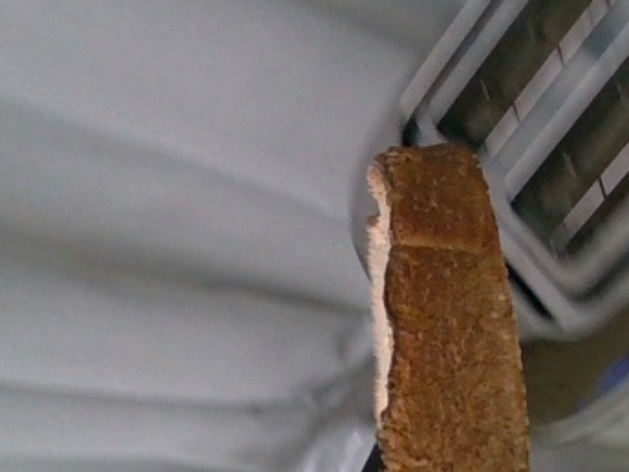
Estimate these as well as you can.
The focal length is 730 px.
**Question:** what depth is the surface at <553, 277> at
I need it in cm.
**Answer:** 18.9

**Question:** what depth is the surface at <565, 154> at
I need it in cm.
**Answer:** 20.9

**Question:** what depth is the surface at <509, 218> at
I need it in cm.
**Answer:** 20.7

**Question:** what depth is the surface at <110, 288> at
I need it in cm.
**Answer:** 41.5

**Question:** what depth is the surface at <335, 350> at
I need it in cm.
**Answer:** 49.4

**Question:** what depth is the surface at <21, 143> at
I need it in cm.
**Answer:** 37.8

